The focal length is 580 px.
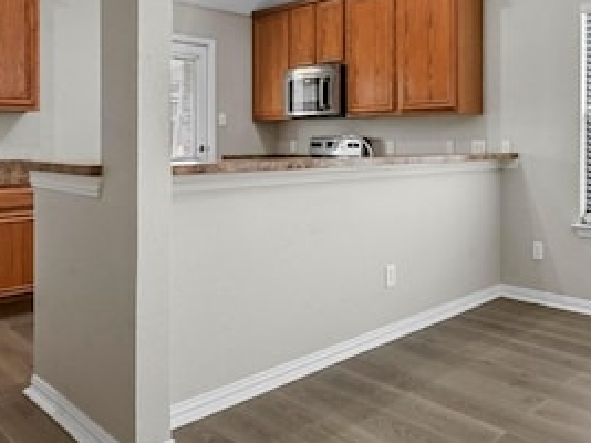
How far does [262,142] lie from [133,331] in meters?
4.32

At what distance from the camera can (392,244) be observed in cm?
352

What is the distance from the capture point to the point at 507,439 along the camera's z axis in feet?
7.68

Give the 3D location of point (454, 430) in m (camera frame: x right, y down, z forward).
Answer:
(0.68, 0.86, 2.45)

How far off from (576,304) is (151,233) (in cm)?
289

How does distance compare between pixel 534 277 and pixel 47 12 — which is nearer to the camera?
pixel 534 277

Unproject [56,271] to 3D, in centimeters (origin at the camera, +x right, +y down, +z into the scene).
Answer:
(-99, 19, 299)

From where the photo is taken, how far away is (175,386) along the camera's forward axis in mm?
2791

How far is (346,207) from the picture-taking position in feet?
10.7

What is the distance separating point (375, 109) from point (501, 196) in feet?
4.31

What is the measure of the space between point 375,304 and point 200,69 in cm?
360

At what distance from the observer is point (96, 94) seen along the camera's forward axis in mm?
5385

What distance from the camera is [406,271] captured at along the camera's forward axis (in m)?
3.61

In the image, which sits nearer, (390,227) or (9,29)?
(390,227)

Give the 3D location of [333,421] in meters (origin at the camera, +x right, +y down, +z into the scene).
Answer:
(0.20, 0.84, 2.65)

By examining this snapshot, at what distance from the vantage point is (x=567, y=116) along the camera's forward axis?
12.2 ft

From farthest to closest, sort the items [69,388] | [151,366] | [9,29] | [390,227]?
[9,29], [390,227], [69,388], [151,366]

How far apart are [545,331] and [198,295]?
2.09 m

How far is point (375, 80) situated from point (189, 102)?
2.15m

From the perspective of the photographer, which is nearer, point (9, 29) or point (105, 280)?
point (105, 280)

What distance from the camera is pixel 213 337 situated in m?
2.86

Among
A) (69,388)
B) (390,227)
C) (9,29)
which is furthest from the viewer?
(9,29)
